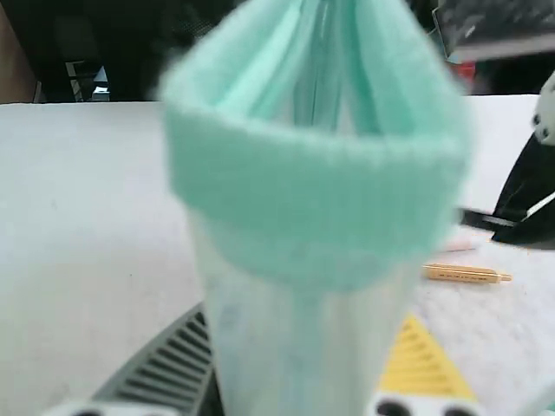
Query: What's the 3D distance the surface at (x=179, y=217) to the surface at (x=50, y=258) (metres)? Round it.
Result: 0.09 meters
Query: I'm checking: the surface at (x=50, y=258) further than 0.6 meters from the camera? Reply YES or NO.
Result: NO
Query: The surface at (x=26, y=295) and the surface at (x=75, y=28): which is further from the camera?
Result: the surface at (x=75, y=28)
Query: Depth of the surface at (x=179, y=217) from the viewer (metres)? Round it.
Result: 0.32 meters
